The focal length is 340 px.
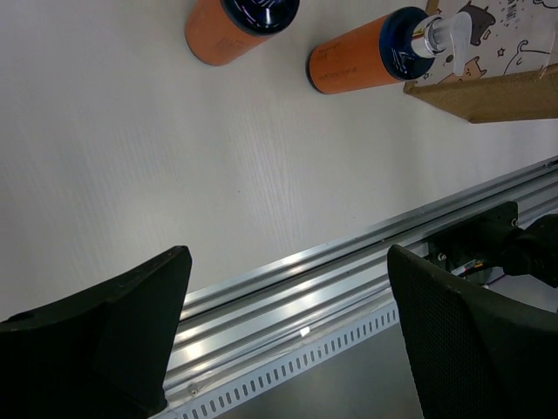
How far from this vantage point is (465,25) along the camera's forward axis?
232 millimetres

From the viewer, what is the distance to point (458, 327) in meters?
0.086

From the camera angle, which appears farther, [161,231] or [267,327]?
[267,327]

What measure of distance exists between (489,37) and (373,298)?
0.353m

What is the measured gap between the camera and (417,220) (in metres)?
0.511

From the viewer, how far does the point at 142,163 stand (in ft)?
1.076

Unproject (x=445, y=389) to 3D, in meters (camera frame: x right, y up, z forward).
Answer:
(0.045, -0.050, 0.094)

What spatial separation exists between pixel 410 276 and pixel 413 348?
0.025m

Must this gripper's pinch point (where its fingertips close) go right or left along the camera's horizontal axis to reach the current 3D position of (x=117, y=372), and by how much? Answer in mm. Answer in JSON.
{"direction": "left", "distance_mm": 44}

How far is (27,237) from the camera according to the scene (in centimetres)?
30.0

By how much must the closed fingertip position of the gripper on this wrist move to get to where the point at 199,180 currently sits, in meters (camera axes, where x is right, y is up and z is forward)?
(-0.088, 0.050, 0.205)

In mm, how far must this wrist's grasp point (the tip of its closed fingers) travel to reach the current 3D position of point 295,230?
266

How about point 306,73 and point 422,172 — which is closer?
point 306,73

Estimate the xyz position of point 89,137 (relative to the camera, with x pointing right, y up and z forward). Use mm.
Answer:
(-175, 65, 305)

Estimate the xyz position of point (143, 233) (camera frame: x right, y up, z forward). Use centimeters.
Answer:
(-14.1, -2.3, 34.1)

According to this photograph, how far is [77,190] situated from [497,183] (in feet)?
2.002

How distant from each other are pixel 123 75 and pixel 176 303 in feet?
0.844

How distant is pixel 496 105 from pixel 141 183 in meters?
0.415

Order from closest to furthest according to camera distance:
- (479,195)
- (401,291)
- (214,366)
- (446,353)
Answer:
(446,353), (401,291), (214,366), (479,195)

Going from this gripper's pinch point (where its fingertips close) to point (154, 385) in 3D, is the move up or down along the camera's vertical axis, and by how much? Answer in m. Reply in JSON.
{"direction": "down", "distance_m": 0.039}

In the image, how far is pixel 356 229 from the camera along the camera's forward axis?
0.454 meters

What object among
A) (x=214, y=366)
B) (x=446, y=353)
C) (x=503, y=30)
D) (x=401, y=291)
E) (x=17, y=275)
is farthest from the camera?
(x=214, y=366)

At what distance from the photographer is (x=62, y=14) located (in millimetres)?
279

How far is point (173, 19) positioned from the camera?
31.4 centimetres

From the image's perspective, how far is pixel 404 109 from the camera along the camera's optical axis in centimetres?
44.8

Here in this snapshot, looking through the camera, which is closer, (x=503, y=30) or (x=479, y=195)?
(x=503, y=30)

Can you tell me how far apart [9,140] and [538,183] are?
2.537 feet
